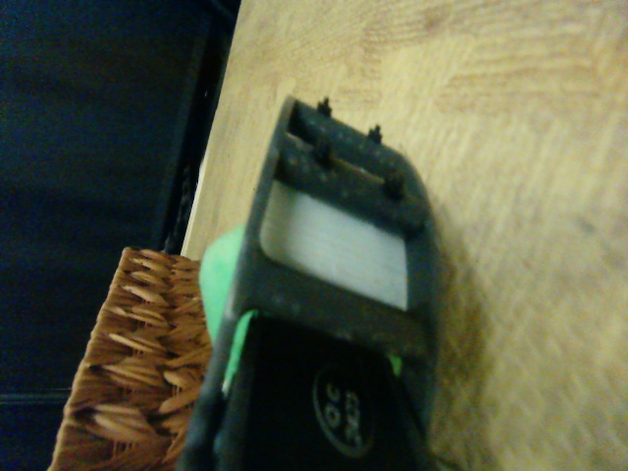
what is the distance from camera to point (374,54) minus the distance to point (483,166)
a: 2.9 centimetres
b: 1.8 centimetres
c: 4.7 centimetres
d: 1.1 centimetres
c: 4.7 centimetres
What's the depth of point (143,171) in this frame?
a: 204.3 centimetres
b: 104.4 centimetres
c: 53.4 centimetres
c: 53.4 centimetres
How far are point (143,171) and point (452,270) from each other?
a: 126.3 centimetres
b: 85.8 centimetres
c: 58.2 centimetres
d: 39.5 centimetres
c: 58.2 centimetres
